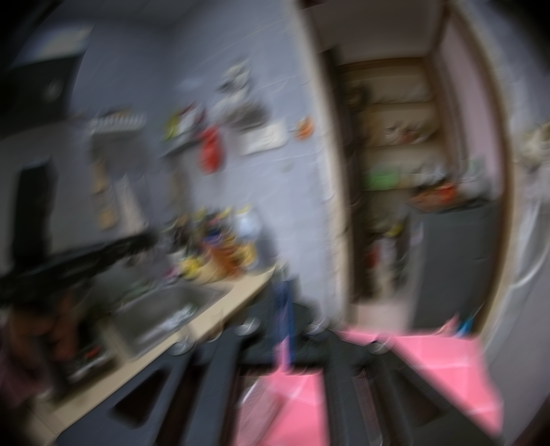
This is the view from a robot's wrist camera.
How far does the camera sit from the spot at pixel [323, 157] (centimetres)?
66cm.

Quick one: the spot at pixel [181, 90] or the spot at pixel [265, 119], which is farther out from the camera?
The spot at pixel [181, 90].

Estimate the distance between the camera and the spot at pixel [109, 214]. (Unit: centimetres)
68cm.

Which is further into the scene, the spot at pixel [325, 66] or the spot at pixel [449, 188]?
The spot at pixel [449, 188].

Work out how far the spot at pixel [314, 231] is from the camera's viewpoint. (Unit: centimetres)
75cm.

